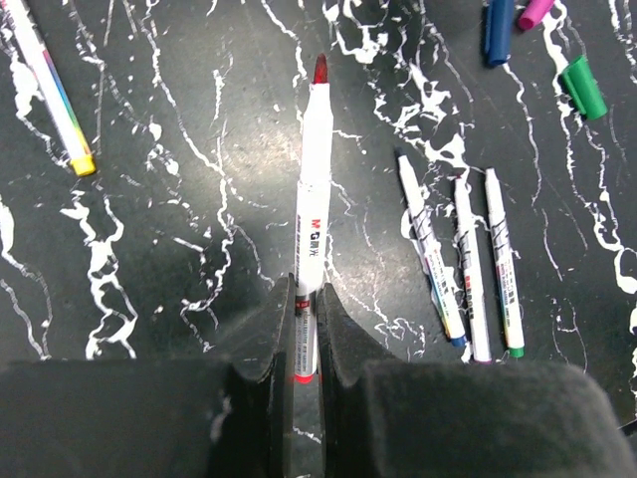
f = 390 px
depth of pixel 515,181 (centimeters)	26.1
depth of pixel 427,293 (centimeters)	25.6
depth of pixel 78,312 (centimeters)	21.7
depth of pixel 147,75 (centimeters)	21.4
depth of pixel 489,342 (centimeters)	26.6
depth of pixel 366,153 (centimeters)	24.1
